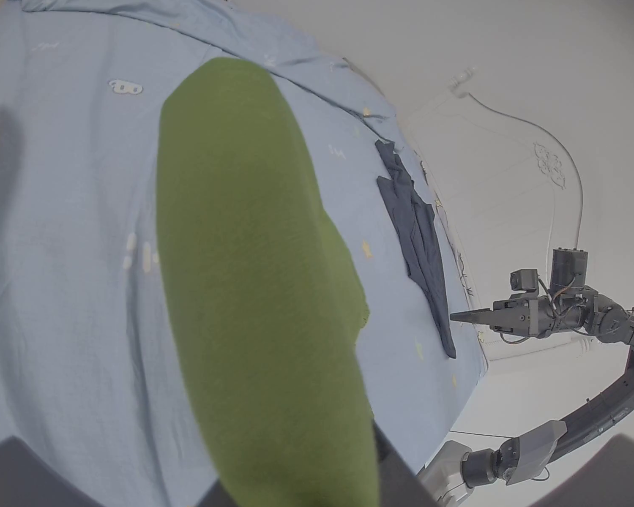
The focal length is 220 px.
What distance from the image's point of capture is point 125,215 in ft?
0.525

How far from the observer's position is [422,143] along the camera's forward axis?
42.56 inches

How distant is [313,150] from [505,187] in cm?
87.8

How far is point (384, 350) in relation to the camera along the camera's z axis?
1.073 ft

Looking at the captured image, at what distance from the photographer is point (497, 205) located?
0.765 metres

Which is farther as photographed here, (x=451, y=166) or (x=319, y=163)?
(x=451, y=166)

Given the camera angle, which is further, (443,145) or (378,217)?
(443,145)

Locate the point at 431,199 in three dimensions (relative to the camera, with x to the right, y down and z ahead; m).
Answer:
(0.528, -0.254, 0.928)

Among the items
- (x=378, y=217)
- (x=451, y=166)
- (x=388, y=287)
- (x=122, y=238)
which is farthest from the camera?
(x=451, y=166)

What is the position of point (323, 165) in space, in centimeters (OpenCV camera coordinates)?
(1.3, -17.3, 41.4)

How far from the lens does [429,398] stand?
14.36 inches

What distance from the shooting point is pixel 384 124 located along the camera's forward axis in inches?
29.38

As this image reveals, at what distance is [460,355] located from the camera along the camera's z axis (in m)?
0.539

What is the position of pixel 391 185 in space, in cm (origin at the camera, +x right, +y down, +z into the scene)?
(21.5, -20.0, 60.4)

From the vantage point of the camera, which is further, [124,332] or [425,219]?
[425,219]

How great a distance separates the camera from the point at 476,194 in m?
0.840

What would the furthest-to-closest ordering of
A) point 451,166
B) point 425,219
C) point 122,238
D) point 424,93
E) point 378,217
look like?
point 424,93
point 451,166
point 425,219
point 378,217
point 122,238

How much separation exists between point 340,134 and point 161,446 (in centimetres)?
65.3

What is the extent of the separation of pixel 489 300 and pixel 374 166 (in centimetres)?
71.9

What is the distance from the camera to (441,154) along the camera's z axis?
99.2cm

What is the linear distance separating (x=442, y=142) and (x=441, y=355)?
105.2 cm

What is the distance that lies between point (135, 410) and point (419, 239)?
652mm

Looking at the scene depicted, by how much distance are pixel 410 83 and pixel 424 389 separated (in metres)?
1.680
